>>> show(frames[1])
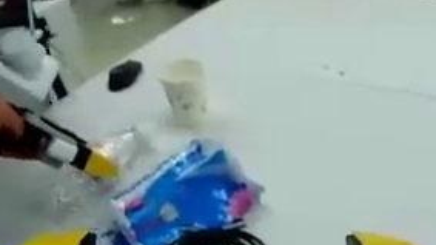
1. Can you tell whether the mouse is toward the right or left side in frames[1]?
Left
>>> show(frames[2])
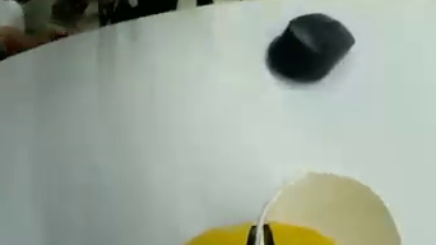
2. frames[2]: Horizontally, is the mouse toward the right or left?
Right
